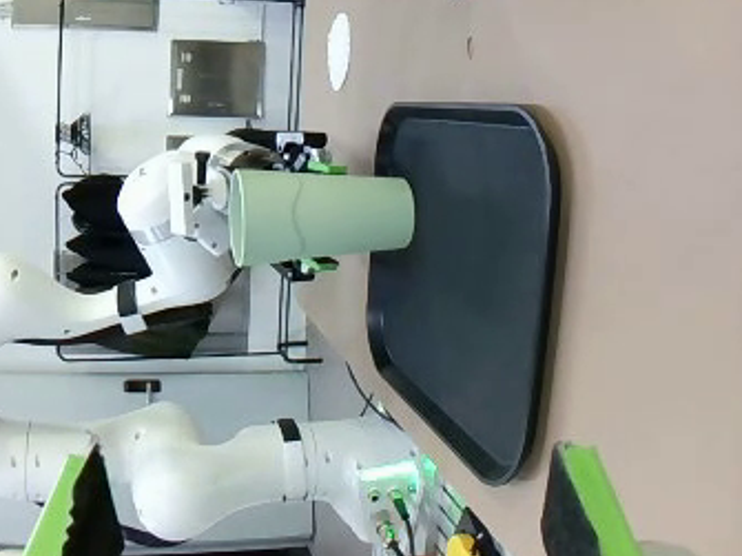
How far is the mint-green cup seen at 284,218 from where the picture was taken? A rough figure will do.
Around 70 centimeters.
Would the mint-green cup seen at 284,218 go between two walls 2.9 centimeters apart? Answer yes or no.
no
